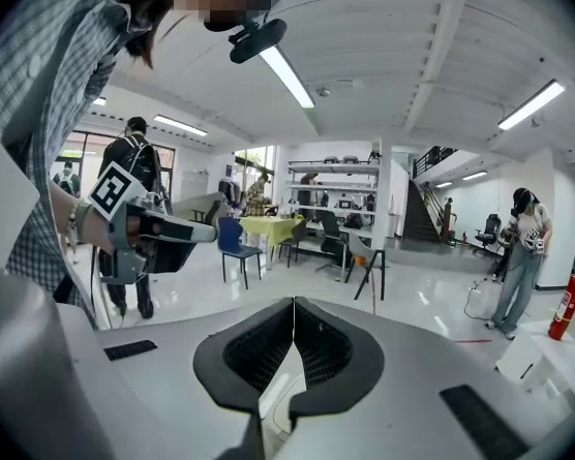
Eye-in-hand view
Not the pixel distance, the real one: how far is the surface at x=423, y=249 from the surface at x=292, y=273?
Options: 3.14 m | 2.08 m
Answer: 3.14 m
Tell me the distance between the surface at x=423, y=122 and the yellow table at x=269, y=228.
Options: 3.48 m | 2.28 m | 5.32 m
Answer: 3.48 m
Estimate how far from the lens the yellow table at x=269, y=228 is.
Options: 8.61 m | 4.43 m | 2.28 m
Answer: 2.28 m
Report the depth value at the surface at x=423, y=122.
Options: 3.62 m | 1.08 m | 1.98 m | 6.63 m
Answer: 1.98 m
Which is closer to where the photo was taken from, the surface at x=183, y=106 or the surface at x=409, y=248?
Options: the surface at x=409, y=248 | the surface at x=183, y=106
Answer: the surface at x=183, y=106
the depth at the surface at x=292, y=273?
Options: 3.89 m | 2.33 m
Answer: 2.33 m
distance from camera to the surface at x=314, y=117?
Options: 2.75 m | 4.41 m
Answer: 2.75 m
